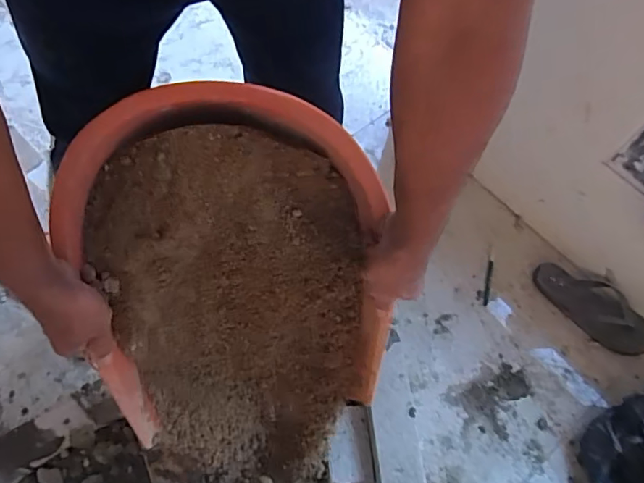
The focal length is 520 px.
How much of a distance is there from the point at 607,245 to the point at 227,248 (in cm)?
86.7

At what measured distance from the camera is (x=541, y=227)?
1.220 m

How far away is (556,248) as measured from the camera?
1220mm

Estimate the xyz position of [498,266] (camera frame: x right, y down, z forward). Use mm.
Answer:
(396, 55, 1203)

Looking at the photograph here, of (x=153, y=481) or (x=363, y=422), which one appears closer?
(x=153, y=481)

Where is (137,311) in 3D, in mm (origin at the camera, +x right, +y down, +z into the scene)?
(-222, 83, 607)

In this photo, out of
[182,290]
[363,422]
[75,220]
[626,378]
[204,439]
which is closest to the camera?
[75,220]

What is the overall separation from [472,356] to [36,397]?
2.849 ft

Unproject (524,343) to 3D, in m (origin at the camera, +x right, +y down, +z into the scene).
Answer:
(0.416, 0.210, 1.117)

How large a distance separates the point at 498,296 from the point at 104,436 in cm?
83.6

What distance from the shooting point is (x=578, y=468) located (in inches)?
40.19

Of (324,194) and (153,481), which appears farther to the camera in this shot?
(153,481)

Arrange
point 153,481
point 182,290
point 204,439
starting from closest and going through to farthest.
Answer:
point 182,290
point 204,439
point 153,481

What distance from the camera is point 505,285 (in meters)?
1.183

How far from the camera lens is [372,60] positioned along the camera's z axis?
1.455 m

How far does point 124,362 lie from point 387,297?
0.327 meters

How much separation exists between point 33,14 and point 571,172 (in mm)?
979

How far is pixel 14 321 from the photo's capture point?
3.390 ft

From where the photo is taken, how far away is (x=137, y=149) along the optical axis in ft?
1.828

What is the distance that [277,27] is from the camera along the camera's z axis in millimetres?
625

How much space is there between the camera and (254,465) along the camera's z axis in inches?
31.78

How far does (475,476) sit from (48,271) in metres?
0.865

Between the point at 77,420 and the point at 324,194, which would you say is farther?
the point at 77,420
